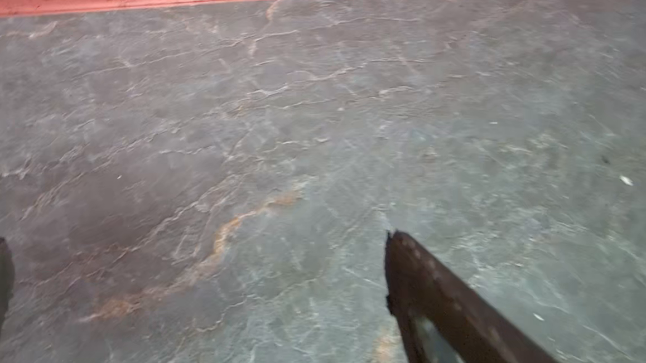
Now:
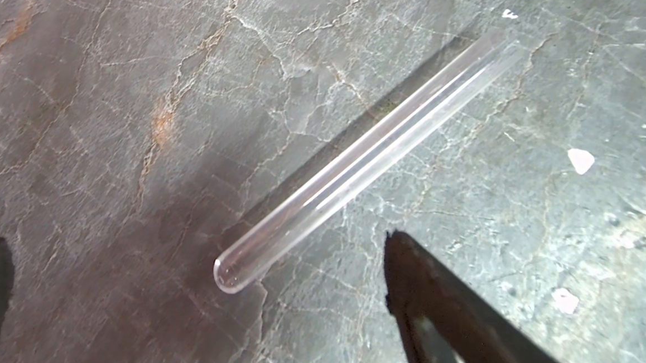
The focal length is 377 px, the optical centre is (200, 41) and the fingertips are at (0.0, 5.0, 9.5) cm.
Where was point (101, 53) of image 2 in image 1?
[344, 258]
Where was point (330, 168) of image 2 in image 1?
out of view
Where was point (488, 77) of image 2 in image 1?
out of view
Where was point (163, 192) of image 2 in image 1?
out of view
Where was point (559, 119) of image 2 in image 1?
out of view
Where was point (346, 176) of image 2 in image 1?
out of view
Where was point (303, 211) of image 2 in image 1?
out of view
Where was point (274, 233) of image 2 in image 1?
out of view
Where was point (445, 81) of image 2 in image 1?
out of view
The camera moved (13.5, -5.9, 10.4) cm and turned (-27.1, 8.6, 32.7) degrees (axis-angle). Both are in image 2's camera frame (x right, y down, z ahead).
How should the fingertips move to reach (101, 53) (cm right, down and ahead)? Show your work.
Same point in image 1: (344, 258)
Lens distortion: small
Corrected for the turn = (344, 258) rotated by (27.1, -8.6, -32.7) degrees = (308, -16)
Disparity in x = 308 - 101 = 207 px
Pixels from centre = 308 - 200 = 108 px
Depth = (focal length * move right - pixels from centre * move ahead) / disparity = (377 * 13.5 - 108 * 10.4) / 207 = (5089.5 - 1123.2) / 207 = 3966.3 / 207 = 19.2 cm
Right of the camera = (x - centre x) * depth / focal length = (101 - 200) * 19.2 / 377 = -5.0 cm
Down from the camera = (y - centre y) * depth / focal length = (53 - 41) * 19.2 / 377 = 0.6 cm
Offset = (right, down, depth) - fingertips = (-5.0, 0.6, 19.2) - (0.0, 5.0, 9.5) = (-5.0, -4.4, 9.7) cm
Is that point where the fingertips would close? no
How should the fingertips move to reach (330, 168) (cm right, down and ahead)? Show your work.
Same point in image 1: out of view, so can't triangulate
Estimated depth ~ 15.6 cm
Right of the camera ~ 5.4 cm
Down from the camera ~ 4.9 cm
Offset = (right, down, depth) - fingertips = (5.4, 4.9, 15.6) - (0.0, 5.0, 9.5) = (5.4, -0.1, 6.1) cm
Is that point where the fingertips would close? no
